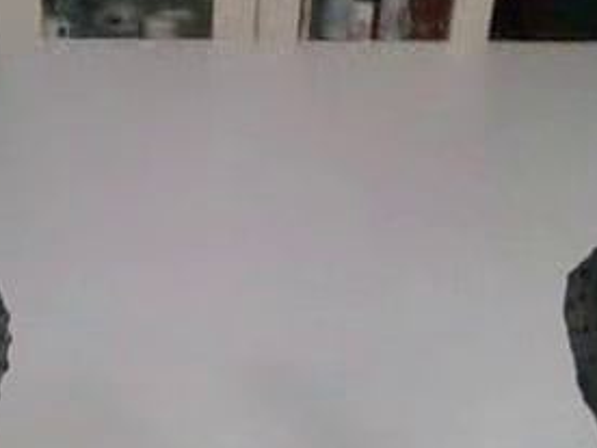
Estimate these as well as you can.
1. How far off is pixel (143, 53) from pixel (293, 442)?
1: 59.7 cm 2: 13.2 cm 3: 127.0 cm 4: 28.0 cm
1
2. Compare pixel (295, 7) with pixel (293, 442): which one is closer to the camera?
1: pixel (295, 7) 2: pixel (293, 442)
2
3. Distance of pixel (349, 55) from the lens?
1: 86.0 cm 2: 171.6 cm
1
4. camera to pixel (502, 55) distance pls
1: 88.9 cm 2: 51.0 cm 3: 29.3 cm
1
